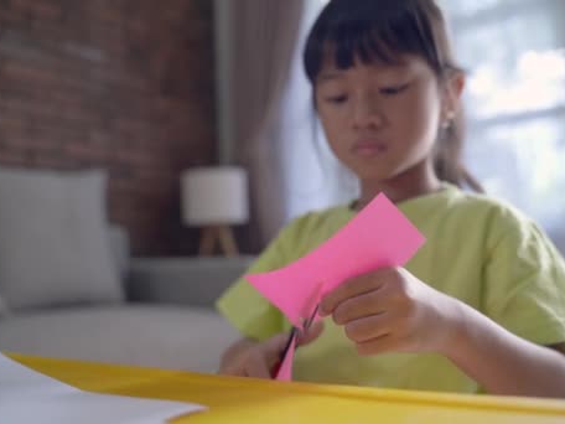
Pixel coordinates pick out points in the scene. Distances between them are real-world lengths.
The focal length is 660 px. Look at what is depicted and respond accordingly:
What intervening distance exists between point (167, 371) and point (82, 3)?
2.83 m

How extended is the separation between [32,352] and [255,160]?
6.68 ft

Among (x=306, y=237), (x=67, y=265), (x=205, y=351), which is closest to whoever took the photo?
(x=306, y=237)

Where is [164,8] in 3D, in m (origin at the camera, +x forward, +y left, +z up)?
(3.45, 0.61, 1.06)

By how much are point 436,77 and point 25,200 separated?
5.78 ft

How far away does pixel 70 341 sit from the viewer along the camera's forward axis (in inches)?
60.3

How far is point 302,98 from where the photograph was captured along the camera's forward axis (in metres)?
3.23

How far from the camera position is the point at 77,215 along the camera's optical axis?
234 centimetres

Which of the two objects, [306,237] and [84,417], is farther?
[306,237]

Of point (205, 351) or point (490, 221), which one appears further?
point (205, 351)

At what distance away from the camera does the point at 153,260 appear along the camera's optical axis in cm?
274

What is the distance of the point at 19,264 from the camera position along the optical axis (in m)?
2.12

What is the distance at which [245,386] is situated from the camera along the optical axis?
44 cm

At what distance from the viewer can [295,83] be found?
3.23 metres

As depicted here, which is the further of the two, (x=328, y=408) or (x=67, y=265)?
(x=67, y=265)

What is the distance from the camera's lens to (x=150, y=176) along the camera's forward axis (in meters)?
3.30

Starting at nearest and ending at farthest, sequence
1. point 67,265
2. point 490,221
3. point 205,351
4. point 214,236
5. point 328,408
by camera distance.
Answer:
point 328,408 < point 490,221 < point 205,351 < point 67,265 < point 214,236

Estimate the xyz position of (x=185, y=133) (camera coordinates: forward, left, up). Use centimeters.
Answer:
(352, 51, 42)

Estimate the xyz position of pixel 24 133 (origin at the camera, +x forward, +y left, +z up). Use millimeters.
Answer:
(2720, 1051, 320)

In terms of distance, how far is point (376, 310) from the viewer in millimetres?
434

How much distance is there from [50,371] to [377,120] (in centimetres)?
43

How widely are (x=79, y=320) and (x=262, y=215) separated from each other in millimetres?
1596

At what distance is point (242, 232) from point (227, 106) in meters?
0.73
